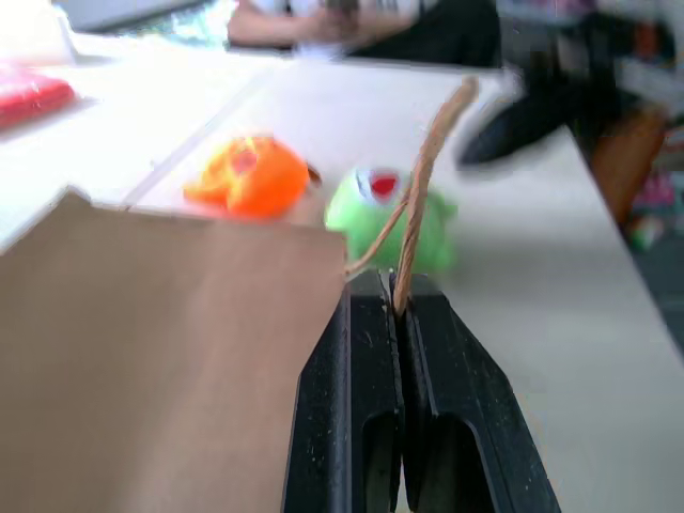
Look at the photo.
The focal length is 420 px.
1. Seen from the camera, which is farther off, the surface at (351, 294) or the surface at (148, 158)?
the surface at (148, 158)
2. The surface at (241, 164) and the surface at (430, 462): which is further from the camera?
the surface at (241, 164)
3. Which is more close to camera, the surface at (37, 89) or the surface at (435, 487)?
the surface at (435, 487)
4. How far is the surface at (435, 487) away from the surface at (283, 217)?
0.282 m
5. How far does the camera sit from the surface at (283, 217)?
0.329 m
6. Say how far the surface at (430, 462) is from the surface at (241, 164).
0.292 m
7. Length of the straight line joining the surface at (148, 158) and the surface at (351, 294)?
0.388 m
